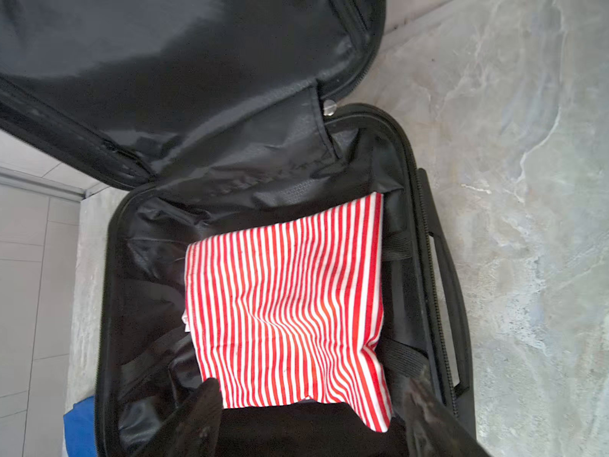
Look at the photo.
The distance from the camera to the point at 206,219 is 38.7cm.
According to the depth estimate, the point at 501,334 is 23.0cm from the camera.
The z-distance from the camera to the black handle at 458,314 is 18.9cm.
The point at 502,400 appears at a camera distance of 22.1cm.
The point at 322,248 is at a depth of 25.7cm.
